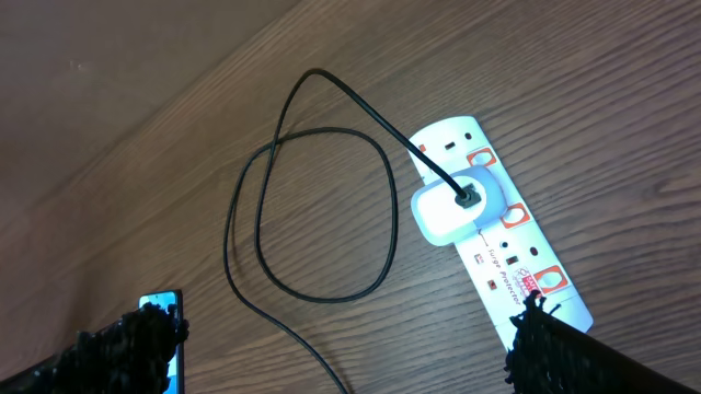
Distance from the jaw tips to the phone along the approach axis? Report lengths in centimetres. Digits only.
28.9

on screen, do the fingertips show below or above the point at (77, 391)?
above

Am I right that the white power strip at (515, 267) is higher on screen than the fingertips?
yes

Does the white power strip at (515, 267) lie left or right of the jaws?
right

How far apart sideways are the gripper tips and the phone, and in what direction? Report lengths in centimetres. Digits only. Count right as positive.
-23.0

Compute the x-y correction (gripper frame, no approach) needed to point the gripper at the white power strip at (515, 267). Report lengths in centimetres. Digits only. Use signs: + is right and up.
13.0, -9.5

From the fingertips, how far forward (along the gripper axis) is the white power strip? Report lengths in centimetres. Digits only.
15.8

